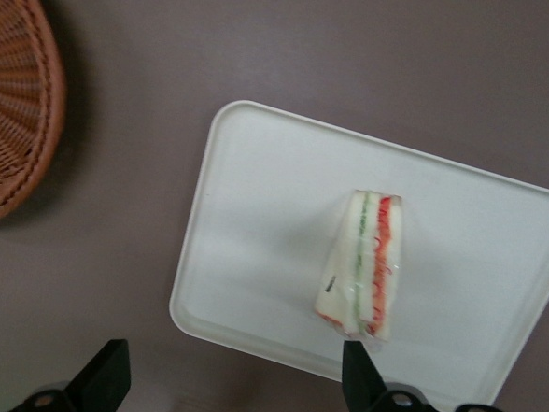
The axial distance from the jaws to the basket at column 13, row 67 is 234 millimeters.
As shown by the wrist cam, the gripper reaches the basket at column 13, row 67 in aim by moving up.
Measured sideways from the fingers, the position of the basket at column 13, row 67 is 241 millimeters to the left.
